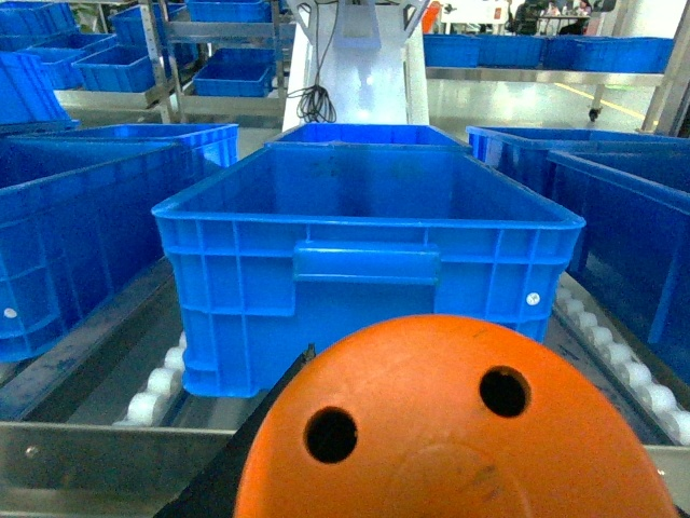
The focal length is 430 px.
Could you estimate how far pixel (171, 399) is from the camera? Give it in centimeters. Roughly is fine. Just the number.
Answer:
39
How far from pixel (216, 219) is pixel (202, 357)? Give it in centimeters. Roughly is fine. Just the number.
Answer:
13
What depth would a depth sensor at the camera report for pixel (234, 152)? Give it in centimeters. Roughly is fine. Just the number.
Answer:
111
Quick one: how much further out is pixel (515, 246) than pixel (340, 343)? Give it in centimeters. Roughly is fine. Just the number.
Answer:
22
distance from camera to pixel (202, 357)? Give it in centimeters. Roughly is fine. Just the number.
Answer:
36
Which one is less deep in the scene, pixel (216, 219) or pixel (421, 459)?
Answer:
pixel (421, 459)
